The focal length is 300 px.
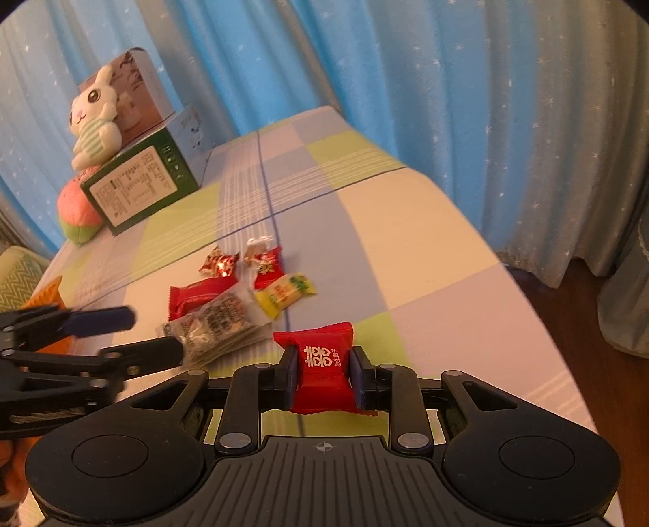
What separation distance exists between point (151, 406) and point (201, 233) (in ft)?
1.065

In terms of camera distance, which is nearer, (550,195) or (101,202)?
(101,202)

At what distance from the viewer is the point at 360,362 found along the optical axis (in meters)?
0.112

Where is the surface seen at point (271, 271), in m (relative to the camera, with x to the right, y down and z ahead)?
(-0.045, -0.008, 0.259)

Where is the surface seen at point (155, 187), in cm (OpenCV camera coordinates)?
(-28.2, -15.8, 44.0)

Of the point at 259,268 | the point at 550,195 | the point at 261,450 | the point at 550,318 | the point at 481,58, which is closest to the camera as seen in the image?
the point at 261,450

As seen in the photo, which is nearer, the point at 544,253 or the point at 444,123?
the point at 444,123

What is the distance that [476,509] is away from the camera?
0.036m

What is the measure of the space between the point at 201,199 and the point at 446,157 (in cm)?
59.6

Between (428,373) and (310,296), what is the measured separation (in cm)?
11.2

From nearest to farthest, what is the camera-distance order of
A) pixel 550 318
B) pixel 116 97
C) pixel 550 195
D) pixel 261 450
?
pixel 261 450
pixel 116 97
pixel 550 195
pixel 550 318

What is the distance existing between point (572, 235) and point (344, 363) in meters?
1.036

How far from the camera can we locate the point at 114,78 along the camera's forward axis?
0.377 meters

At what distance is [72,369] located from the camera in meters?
0.093

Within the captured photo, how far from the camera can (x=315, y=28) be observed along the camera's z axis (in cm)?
49.4

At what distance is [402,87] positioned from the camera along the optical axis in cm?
60.6

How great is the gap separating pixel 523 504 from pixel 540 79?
89.6 centimetres

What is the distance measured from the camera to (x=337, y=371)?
0.410 ft

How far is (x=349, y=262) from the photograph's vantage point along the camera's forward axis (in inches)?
10.07

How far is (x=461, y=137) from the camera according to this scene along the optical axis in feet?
2.204

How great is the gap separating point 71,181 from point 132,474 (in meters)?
0.734

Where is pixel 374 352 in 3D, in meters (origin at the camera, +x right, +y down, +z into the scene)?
(0.033, 0.047, 0.195)

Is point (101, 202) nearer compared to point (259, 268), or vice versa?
point (259, 268)
